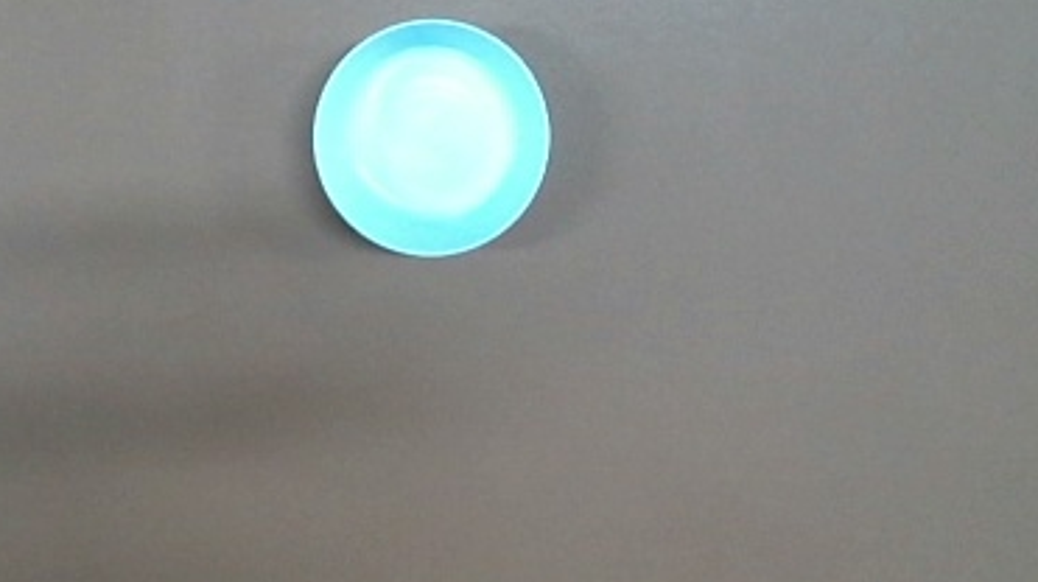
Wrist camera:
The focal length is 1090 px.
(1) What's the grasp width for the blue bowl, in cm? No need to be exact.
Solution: 12 cm
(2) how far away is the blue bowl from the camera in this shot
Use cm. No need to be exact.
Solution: 59 cm
